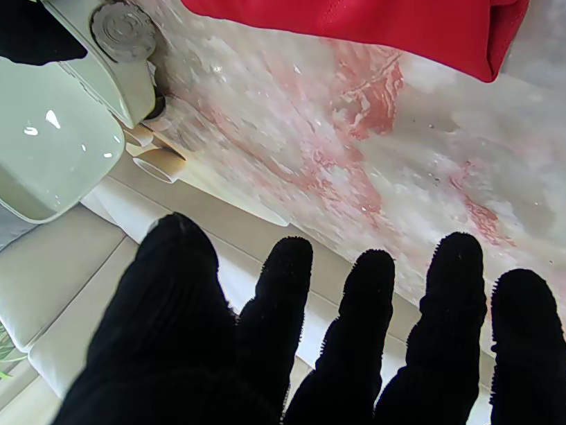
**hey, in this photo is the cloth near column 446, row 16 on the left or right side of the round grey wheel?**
right

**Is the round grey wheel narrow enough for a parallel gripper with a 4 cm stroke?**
No

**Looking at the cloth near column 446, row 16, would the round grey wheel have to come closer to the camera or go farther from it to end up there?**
closer

